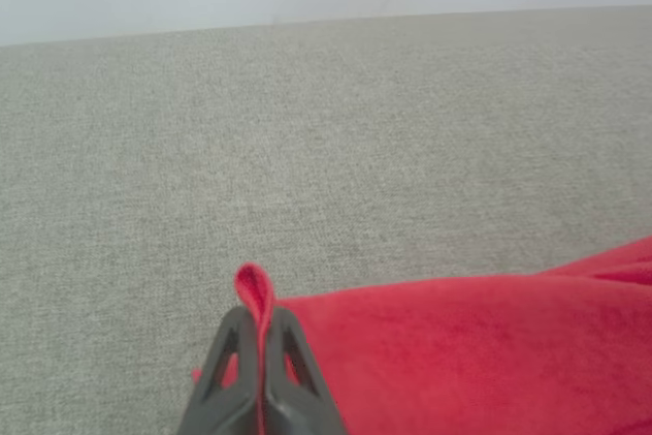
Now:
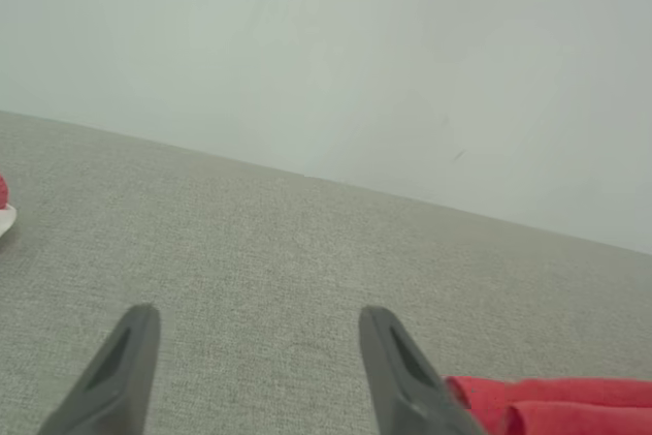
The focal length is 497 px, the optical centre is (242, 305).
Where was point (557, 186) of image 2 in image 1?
out of view
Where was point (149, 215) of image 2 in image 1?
out of view
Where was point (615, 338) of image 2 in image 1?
out of view
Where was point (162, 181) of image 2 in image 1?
out of view
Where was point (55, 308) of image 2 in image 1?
out of view
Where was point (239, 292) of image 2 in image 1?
[98, 277]
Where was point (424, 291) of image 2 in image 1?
[385, 176]
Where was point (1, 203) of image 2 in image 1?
out of view
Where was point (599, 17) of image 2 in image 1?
out of view
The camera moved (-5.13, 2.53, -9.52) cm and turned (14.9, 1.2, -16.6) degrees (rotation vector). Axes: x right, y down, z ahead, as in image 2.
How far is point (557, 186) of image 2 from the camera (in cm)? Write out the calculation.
In image 1: out of view, so can't triangulate
Estimated depth ≈ 60.9 cm
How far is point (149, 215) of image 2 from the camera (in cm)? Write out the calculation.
In image 1: out of view, so can't triangulate
Estimated depth ≈ 30.5 cm
